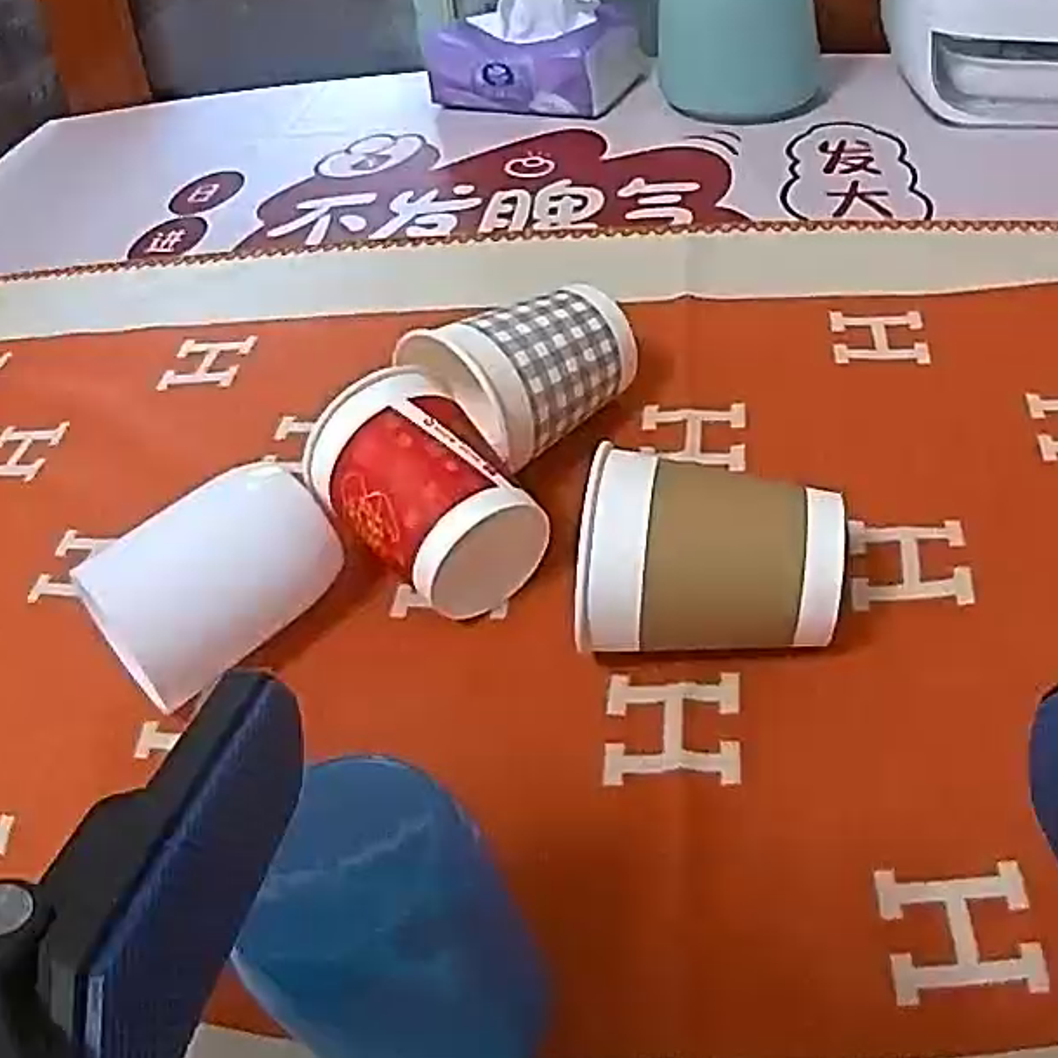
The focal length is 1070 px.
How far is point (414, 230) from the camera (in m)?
0.64
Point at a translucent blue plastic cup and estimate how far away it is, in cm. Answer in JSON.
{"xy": [381, 944], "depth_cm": 19.8}
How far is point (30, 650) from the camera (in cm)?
38.7
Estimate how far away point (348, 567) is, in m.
0.42
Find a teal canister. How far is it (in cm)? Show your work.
Pixel: (739, 51)
Edge pixels: (657, 13), (813, 13)
Apparent span = 813 - 657 = 156 px
Physical span ≈ 10.9 cm
Depth = focal length × physical span / apparent span = 1070 × 10.9 / 156 = 74.8 cm
